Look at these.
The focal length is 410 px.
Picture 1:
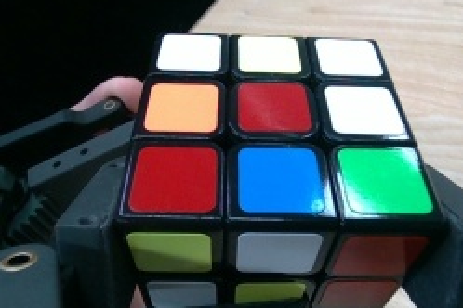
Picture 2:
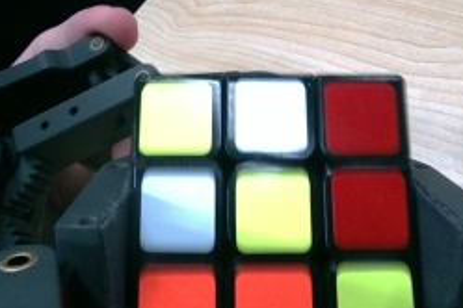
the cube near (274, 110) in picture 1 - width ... 2.3 inches
